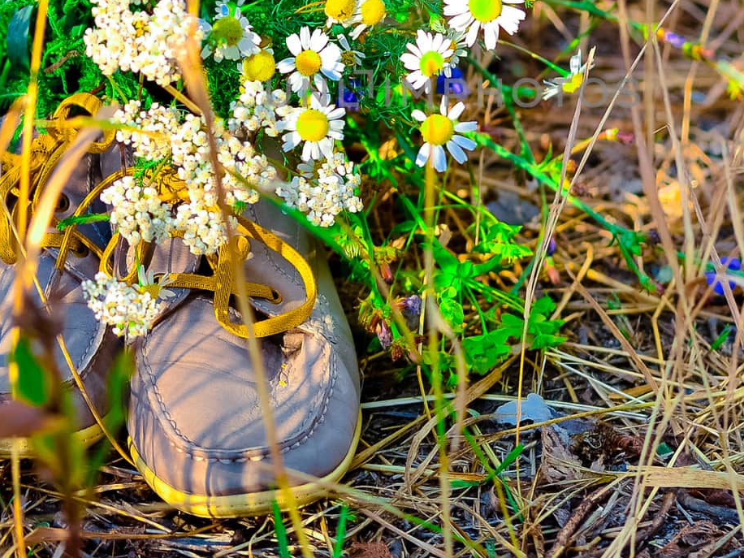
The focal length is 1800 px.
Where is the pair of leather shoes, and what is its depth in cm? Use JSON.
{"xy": [172, 359], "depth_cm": 52.6}
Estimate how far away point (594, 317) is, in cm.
60.0
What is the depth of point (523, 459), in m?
0.533
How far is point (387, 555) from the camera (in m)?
0.494
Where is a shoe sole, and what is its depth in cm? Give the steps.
Pixel: (244, 499)
Opposite edges: (157, 495), (345, 473)
Apparent span = sqrt((345 - 157)^2 + (495 - 473)^2) = 189 px
Actual span ≈ 5.2 cm
Depth = focal length * actual span / apparent span = 1800 * 5.2 / 189 = 49.5 cm
